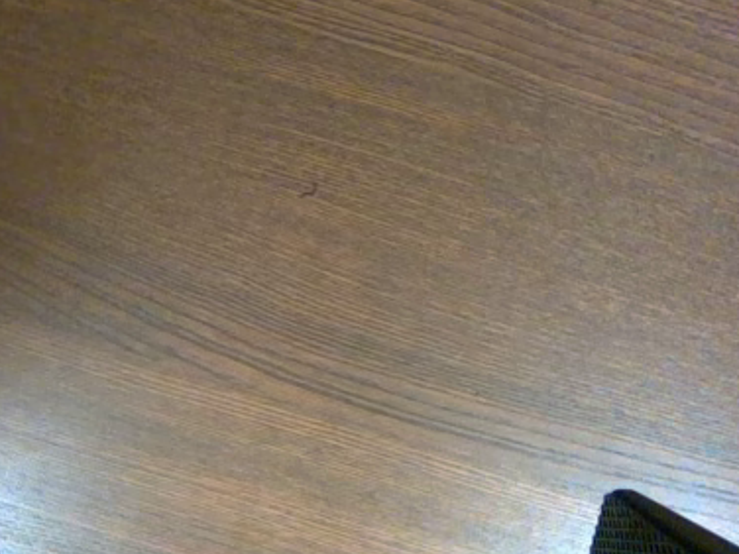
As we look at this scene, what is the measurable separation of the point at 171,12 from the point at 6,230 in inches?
5.15

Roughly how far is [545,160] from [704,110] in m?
0.072

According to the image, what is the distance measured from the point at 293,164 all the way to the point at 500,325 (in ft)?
0.408

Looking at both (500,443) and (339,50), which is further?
(500,443)

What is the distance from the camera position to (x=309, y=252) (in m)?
0.304

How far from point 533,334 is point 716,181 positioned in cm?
10.6

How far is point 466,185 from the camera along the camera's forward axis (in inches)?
11.93

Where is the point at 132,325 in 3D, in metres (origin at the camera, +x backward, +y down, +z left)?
(-0.304, 0.024, 0.117)

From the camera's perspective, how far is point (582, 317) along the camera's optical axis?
0.315 m

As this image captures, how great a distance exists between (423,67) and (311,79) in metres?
0.051

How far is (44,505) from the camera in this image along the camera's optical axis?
316mm

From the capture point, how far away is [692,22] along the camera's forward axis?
298mm

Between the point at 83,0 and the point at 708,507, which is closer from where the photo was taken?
the point at 83,0

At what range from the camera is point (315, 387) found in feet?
1.030

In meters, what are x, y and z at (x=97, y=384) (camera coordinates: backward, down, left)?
(-0.308, 0.054, 0.138)

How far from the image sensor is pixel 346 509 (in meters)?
0.324

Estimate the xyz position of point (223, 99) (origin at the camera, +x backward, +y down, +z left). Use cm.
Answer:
(-29.2, -8.2, 6.8)

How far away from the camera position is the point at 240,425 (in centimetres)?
31.5

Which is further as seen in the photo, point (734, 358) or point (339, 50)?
point (734, 358)

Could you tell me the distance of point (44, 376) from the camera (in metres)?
0.306

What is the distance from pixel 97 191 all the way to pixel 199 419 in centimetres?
12.3
